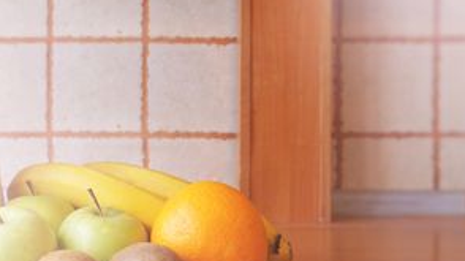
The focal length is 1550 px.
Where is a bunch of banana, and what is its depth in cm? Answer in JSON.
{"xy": [124, 195], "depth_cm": 125.6}
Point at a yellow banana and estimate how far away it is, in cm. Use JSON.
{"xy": [174, 184], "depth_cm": 130.1}
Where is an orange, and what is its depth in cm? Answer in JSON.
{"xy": [214, 238], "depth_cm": 115.1}
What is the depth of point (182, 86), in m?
1.487
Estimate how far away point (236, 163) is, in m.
1.481
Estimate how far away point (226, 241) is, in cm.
115.1
